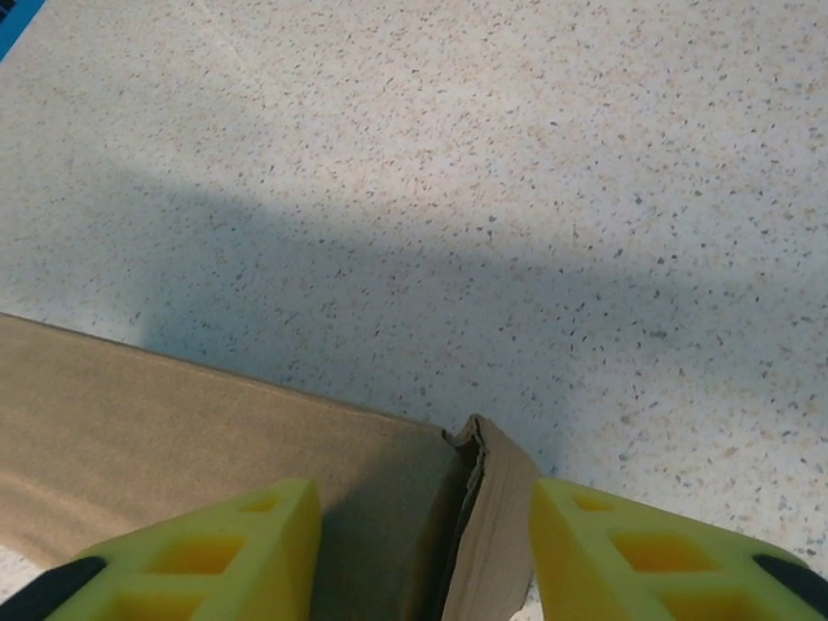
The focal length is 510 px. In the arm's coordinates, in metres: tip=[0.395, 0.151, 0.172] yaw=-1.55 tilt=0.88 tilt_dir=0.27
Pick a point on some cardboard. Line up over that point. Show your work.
Cardboard: at (122, 439)
Spot straight below the gripper: (423, 503)
Error right in the picture: about -0.077 m
Error up in the picture: about 0.016 m
Picture right, in the arm's axes = (cos(yaw), sin(yaw)) = (cos(-1.55), sin(-1.55)) = (0.021, -1.000)
Picture up, in the arm's axes = (-sin(yaw), cos(yaw)) = (1.000, 0.021)
Move = error right * picture right + error up * picture up = -0.077 * (0.021, -1.000) + 0.016 * (1.000, 0.021) = (0.014, 0.077) m
New position = tip + move = (0.395, 0.151) + (0.014, 0.077) = (0.409, 0.228) m
Length of the move = sqrt(0.014^2 + 0.077^2) = 0.078 m
Lined up already (within 0.02 m)? 0.078 >= 0.02, so no
